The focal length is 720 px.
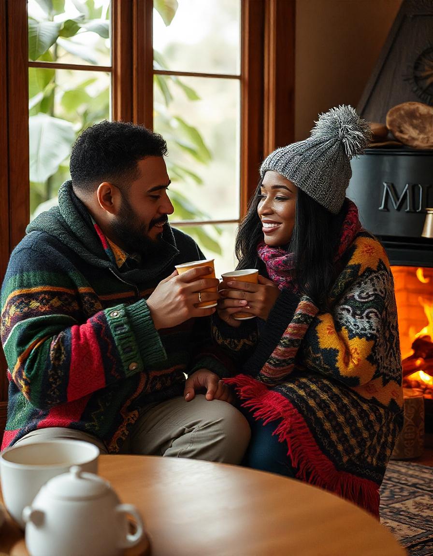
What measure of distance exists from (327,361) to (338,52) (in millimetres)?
2214

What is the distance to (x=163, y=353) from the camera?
65.9 inches

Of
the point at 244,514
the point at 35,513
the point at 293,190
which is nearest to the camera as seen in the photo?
the point at 35,513

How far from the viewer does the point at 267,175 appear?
210 cm

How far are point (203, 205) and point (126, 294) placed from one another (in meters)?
1.43

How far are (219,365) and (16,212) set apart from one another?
116 centimetres

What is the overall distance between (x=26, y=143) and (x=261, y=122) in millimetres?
1172

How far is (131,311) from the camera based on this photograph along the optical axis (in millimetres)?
1676

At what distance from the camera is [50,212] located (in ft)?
6.38

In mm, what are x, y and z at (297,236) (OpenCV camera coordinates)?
(227, -115, 2016)

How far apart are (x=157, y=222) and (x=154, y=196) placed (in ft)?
0.24

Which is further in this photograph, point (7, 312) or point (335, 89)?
point (335, 89)

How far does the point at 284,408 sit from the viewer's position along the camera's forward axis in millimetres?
1785

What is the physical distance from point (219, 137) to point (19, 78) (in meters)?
0.98

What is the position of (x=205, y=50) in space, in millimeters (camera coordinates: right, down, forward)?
(-48, -1003, 3197)

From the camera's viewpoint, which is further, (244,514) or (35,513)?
(244,514)

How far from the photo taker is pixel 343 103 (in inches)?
143

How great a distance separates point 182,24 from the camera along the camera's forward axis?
3.10 meters

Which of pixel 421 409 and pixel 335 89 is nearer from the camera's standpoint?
pixel 421 409

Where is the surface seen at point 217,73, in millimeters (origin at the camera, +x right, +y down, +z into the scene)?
(3, -920, 3250)

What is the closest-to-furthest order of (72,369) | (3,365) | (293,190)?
(72,369), (293,190), (3,365)

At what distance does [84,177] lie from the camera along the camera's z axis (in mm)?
1963

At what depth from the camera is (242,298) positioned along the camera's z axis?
6.07ft
